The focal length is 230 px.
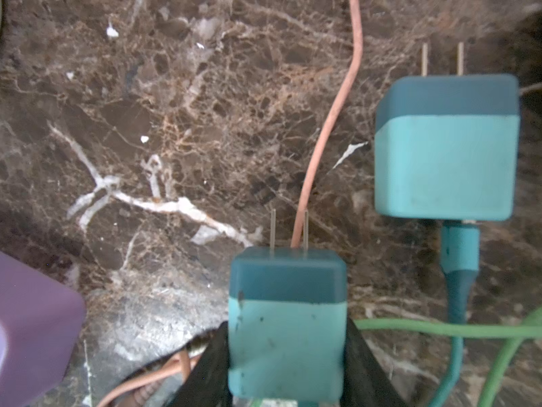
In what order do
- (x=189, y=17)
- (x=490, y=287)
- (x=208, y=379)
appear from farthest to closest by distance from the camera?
1. (x=189, y=17)
2. (x=490, y=287)
3. (x=208, y=379)

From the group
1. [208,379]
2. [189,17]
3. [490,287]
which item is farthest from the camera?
[189,17]

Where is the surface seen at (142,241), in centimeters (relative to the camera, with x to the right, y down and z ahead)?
(-6.4, 1.8, 11.9)

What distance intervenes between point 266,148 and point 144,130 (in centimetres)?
6.4

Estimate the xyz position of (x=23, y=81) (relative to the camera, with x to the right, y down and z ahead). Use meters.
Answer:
(-0.134, -0.062, 0.133)

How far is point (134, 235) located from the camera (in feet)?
0.40

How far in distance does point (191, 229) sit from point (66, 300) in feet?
0.22

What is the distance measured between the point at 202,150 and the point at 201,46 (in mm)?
49

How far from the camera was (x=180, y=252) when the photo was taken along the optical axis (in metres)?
0.12

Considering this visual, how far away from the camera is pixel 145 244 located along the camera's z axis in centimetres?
11.9

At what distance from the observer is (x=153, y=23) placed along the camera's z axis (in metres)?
0.12

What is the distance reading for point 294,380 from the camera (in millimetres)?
75

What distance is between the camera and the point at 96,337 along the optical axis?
123 millimetres

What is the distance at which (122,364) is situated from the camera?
12.0 centimetres

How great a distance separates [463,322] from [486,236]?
38mm

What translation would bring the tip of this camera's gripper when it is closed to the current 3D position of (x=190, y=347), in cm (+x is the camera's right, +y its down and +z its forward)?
(-4.4, 1.5, 1.9)

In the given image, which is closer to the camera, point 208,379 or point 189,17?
point 208,379

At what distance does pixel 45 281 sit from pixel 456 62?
21.6cm

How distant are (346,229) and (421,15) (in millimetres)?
96

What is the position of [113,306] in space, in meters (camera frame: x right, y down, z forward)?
(-0.079, 0.048, 0.121)

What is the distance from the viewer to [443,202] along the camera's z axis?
0.07 meters

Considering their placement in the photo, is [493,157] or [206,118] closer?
[493,157]

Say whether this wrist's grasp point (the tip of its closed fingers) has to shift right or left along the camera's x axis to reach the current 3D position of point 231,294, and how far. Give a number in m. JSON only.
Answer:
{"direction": "left", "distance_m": 0.019}

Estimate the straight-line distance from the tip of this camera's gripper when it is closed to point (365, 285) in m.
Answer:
0.04

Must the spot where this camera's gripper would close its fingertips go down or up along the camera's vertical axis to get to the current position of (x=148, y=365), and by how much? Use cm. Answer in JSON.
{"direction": "down", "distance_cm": 2.5}

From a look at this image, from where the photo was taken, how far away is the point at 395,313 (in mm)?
97

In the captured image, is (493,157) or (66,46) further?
(66,46)
